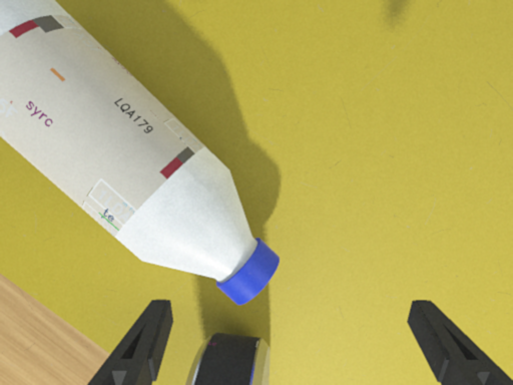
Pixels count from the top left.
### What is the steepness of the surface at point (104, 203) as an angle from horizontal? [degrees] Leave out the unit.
10

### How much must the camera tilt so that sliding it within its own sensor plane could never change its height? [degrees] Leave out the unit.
21

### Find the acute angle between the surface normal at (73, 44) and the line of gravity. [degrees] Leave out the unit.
69

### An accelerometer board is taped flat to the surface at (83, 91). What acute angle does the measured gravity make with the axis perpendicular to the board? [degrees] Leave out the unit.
44

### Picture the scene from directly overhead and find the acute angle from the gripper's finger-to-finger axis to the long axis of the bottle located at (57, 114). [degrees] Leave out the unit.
44

